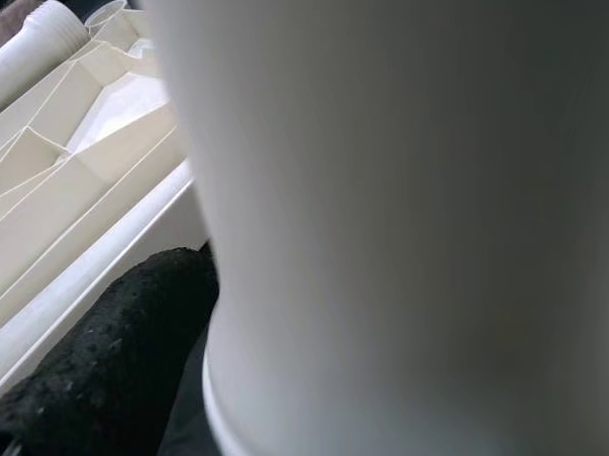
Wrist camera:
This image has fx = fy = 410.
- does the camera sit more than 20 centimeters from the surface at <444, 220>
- no
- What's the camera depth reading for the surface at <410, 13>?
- 7.0 centimeters
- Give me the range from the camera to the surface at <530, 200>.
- 7.8 centimeters
